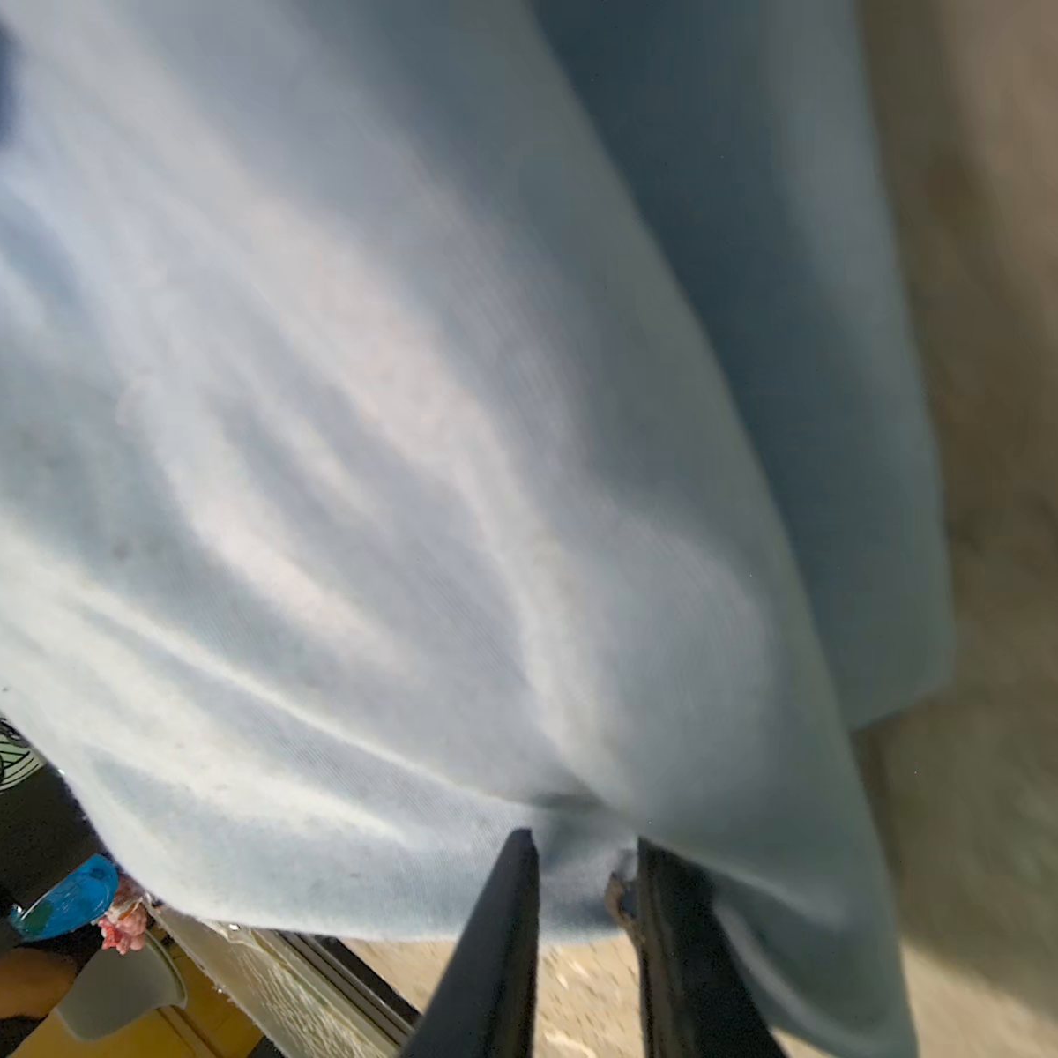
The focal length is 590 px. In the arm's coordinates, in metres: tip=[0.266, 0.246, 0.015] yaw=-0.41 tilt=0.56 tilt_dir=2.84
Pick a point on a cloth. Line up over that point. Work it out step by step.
Cloth: pixel (146, 240)
Spot straight below the gripper: (577, 860)
Offset right in the image ≈ -0.036 m
Offset up in the image ≈ 0.085 m
Image right, in the arm's axes = (cos(yaw), sin(yaw)) = (cos(-0.41), sin(-0.41)) = (0.917, -0.399)
Image up, in the arm's axes = (-sin(yaw), cos(yaw)) = (0.399, 0.917)
Move = offset right · image right + offset up · image up = -0.036 · (0.917, -0.399) + 0.085 · (0.399, 0.917) = (0.001, 0.092) m
Target = tip + move = (0.266, 0.246) + (0.001, 0.092) = (0.267, 0.338) m
Length of the move = √(0.001² + 0.092²) = 0.092 m
Lined up already (within 0.02 m)? 0.092 ≥ 0.02, so no
